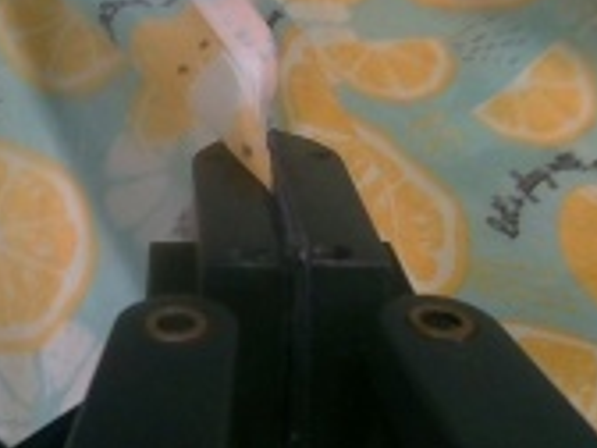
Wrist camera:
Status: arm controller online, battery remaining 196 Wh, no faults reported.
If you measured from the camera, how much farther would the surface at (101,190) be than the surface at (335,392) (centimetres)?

9.5

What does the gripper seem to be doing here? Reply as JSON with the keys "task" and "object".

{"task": "gripping or handling a piece of material", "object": "thin pinkish-white material"}

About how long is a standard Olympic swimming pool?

An Olympic swimming pool is 50 metres long.

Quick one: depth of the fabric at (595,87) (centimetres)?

18.6

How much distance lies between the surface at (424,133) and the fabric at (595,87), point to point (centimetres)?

4.0

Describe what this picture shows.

A dark two-fingered gripper reaches toward a thin pinkish-white piece of material, over a light blue-green surface printed with orange citrus slices and dark lettering.

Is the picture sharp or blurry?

Blurry and low-resolution

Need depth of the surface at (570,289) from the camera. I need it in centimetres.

16.8

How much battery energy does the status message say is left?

196 Wh

